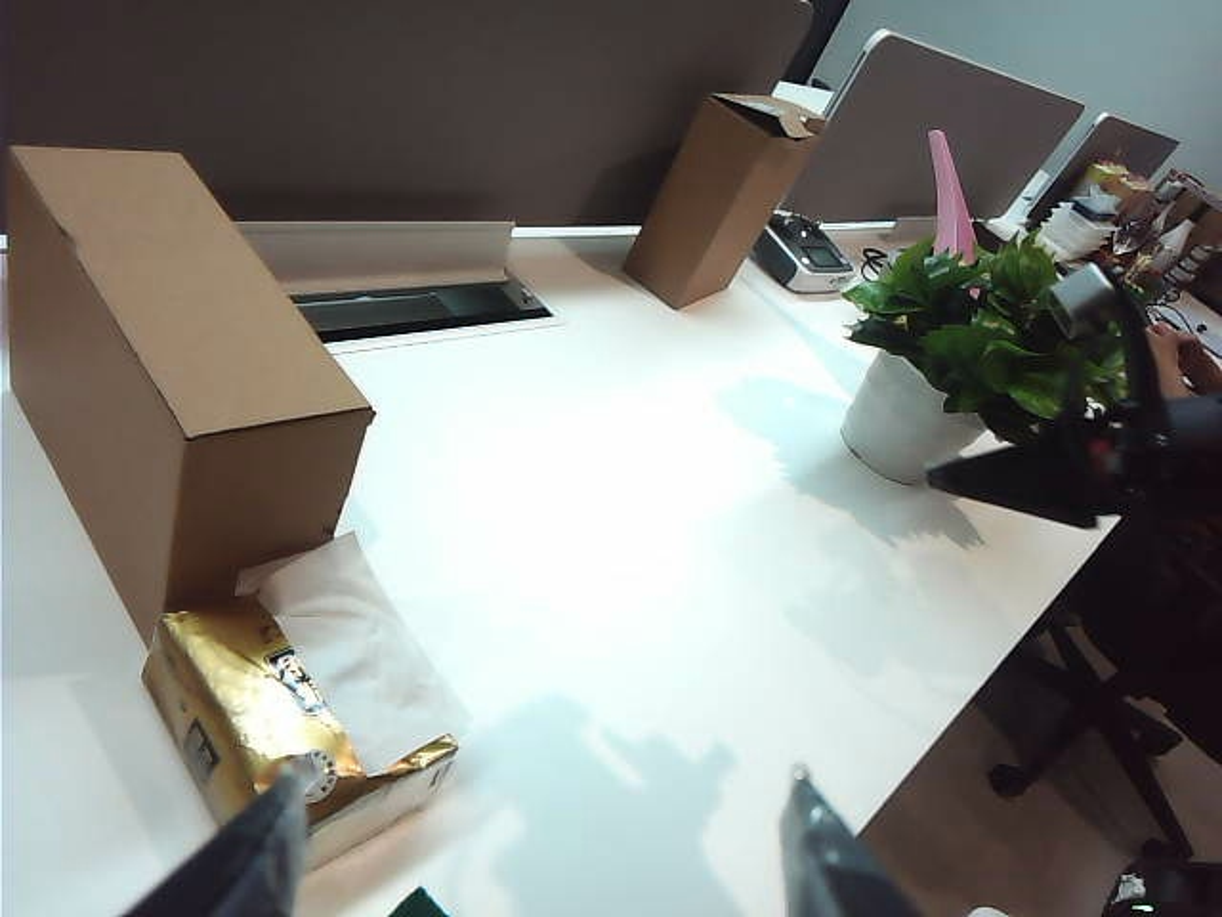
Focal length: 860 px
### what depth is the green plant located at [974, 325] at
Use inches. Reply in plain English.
In camera coordinates, the green plant located at [974, 325] has a depth of 34.6 inches.

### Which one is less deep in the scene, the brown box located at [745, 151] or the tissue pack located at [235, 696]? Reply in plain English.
Of the brown box located at [745, 151] and the tissue pack located at [235, 696], the shallower in depth is the tissue pack.

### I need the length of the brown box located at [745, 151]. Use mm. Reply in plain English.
The physical length of the brown box located at [745, 151] comes to roughly 265 millimetres.

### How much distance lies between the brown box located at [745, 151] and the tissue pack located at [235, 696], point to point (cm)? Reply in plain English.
The estimated distance from the tissue pack located at [235, 696] to the brown box located at [745, 151] is 80.4 centimetres.

